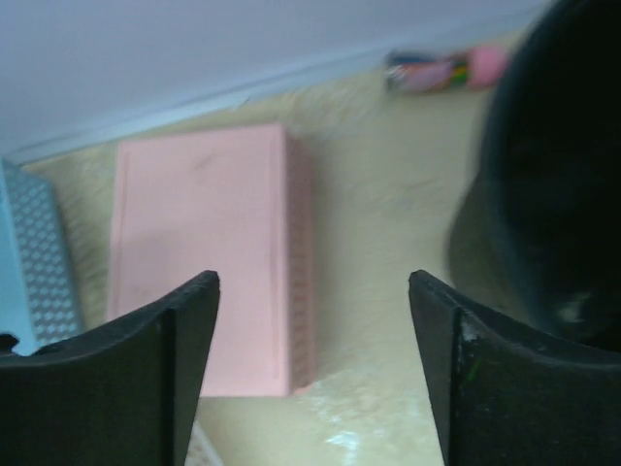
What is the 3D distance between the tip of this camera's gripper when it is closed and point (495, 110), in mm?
109

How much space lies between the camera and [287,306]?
0.35 metres

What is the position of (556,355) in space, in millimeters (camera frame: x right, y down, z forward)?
(43, 21, 68)

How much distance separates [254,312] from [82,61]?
0.33 meters

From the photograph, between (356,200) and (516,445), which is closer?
(516,445)

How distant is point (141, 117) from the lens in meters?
0.51

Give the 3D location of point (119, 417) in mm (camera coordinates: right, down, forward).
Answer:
(-39, 35, 74)

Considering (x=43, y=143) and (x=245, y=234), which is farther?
(x=43, y=143)

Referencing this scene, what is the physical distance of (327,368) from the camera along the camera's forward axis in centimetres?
41.9

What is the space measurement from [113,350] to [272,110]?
0.45 m

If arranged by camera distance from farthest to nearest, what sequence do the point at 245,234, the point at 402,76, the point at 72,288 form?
1. the point at 72,288
2. the point at 402,76
3. the point at 245,234

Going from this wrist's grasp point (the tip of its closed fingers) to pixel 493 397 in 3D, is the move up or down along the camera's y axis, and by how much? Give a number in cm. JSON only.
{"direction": "down", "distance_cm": 1.7}

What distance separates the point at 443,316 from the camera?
4.25 inches

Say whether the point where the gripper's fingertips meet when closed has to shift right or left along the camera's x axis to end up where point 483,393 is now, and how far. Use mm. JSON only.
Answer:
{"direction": "right", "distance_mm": 38}

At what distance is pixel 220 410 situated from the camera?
1.410 feet

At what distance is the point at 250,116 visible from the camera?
0.49 m

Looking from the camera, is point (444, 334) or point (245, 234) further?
point (245, 234)

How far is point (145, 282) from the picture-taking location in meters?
0.38

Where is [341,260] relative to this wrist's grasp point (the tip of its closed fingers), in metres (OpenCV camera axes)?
(0.029, 0.010, 0.288)

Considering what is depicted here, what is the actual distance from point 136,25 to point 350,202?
29.0cm

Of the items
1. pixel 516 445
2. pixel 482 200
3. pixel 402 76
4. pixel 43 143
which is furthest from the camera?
pixel 43 143

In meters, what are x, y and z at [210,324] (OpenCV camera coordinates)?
(-0.038, 0.031, 0.135)

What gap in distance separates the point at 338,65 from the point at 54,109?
36.5 centimetres

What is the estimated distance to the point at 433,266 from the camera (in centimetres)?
42.0

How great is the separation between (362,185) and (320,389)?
0.770 feet

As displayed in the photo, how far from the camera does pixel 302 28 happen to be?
42.6cm

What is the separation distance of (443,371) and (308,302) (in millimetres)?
316
